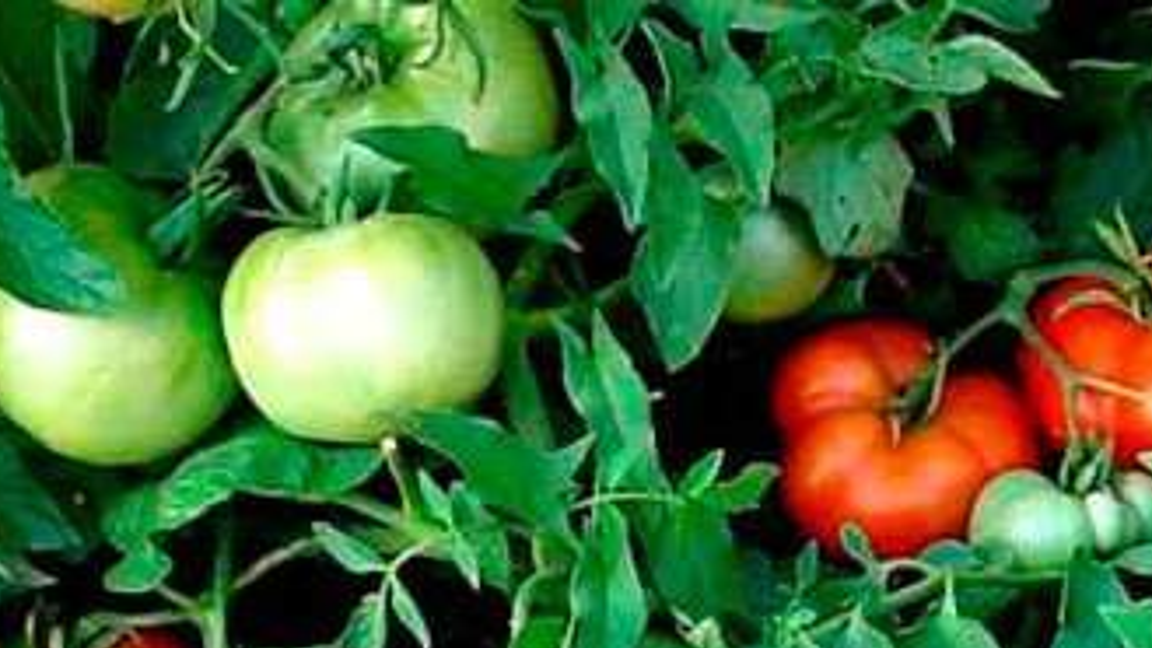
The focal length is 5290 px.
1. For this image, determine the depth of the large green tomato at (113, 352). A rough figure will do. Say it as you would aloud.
One hundred twenty-four centimetres.
